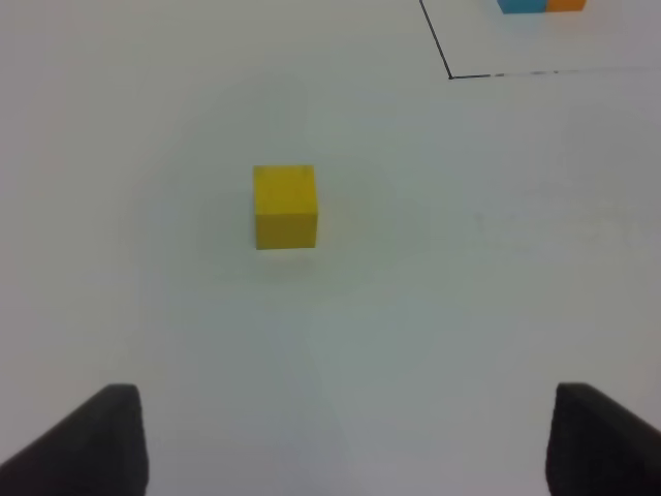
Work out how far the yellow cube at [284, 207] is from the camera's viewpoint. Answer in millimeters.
379 mm

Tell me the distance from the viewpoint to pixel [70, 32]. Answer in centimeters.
51.5 cm

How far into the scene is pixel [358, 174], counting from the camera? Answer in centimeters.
45.3 cm

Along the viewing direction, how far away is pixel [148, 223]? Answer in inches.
16.2 in

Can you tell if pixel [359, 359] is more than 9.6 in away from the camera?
yes

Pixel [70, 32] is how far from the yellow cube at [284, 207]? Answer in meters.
0.275 m

